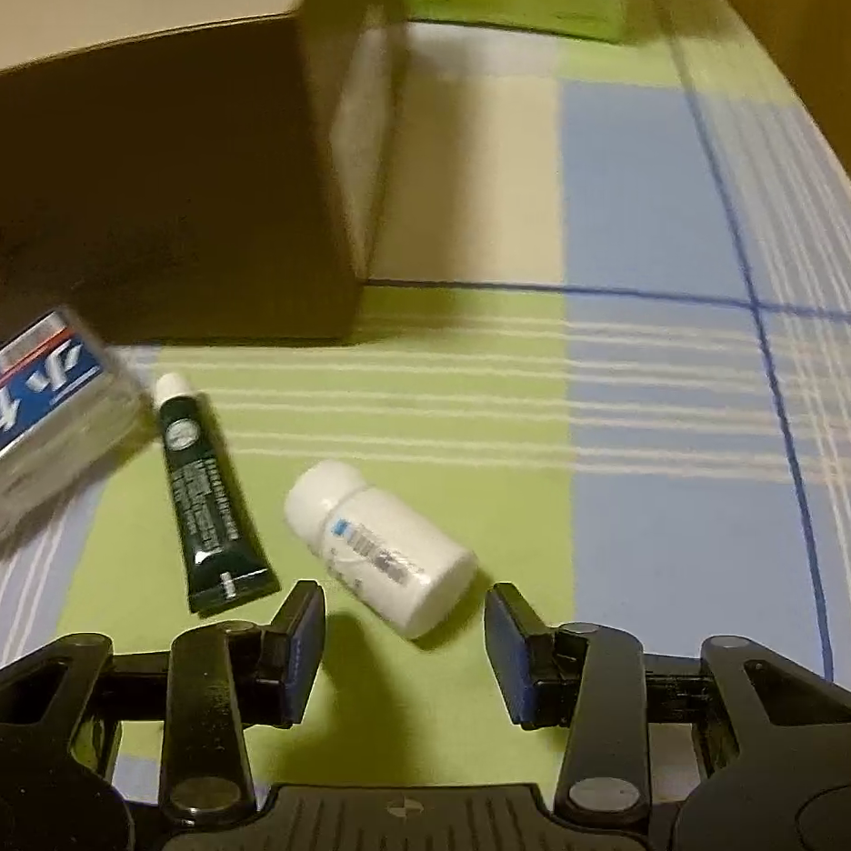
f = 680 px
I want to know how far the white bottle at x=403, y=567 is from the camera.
approximately 15.2 centimeters
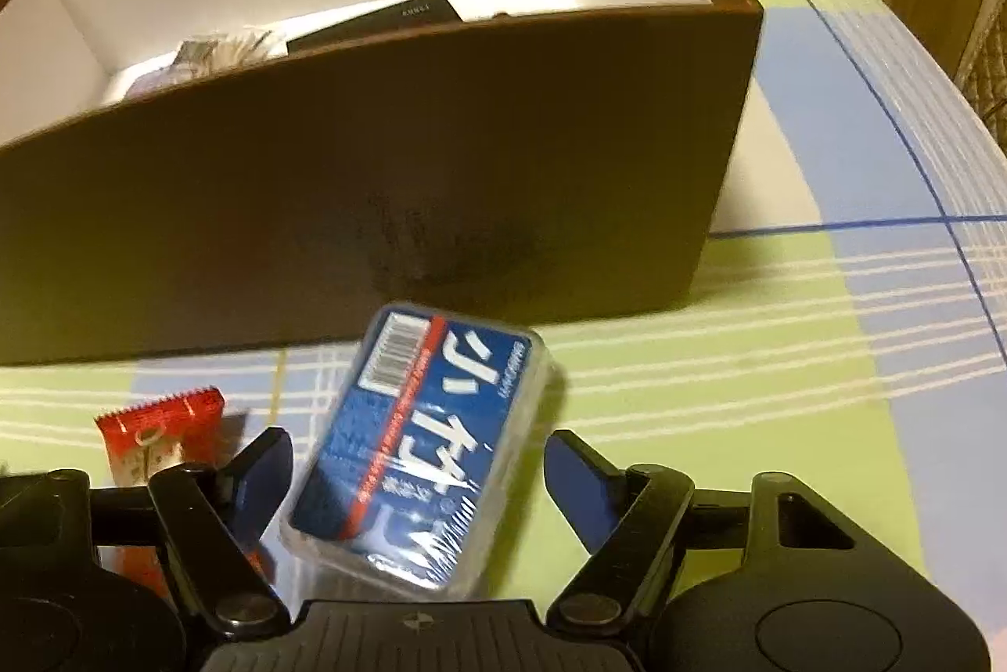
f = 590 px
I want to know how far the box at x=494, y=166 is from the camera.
approximately 13.7 centimeters
